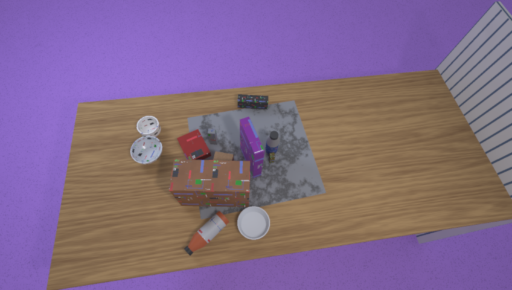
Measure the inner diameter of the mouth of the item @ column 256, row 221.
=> about 10.2 centimetres
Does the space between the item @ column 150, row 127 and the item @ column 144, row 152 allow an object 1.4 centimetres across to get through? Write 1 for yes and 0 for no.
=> 0
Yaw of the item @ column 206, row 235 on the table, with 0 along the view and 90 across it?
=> about 40°
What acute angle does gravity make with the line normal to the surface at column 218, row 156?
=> about 0°
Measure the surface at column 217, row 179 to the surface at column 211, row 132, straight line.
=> about 23.5 centimetres
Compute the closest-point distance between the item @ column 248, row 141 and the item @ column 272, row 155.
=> about 4.7 centimetres
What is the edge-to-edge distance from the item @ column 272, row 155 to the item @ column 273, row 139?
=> about 1.0 centimetres
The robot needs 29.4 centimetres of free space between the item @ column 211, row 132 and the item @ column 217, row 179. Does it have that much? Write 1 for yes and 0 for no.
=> 0
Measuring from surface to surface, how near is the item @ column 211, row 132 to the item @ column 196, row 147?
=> about 1.7 centimetres
